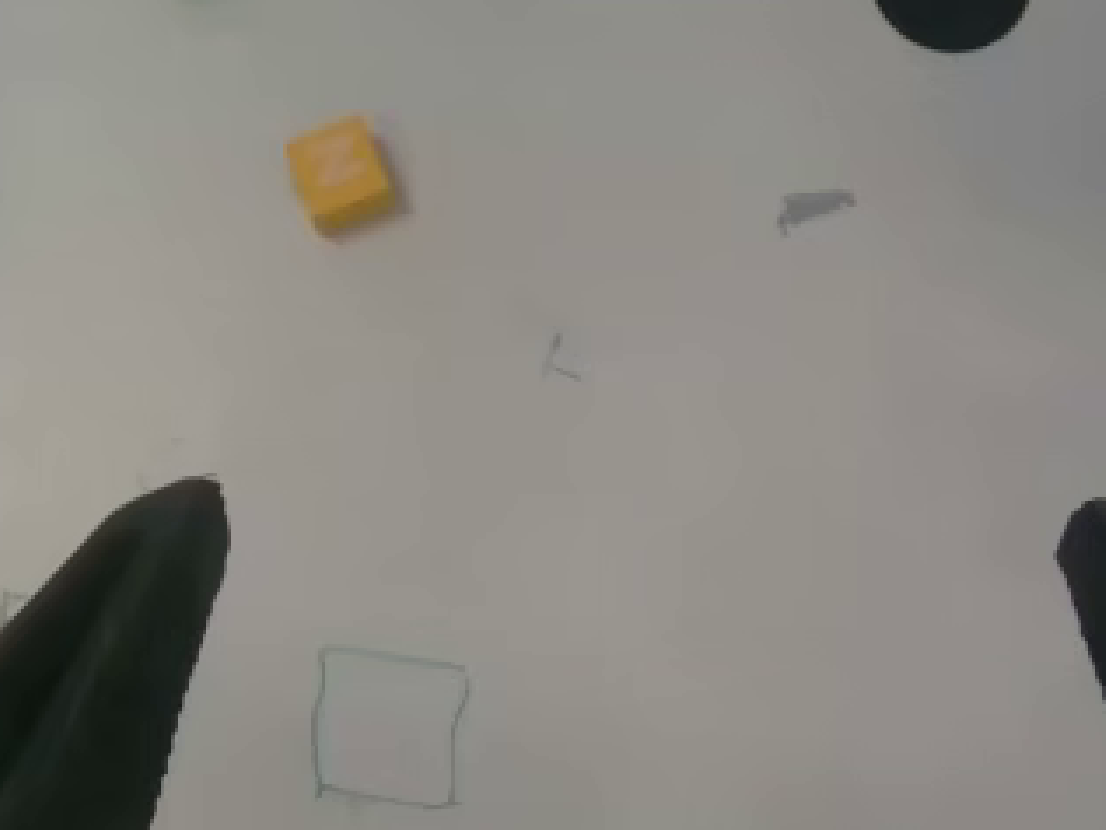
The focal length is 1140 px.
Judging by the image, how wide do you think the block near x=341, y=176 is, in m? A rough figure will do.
around 0.03 meters
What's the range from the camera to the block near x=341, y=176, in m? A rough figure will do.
around 0.39 meters
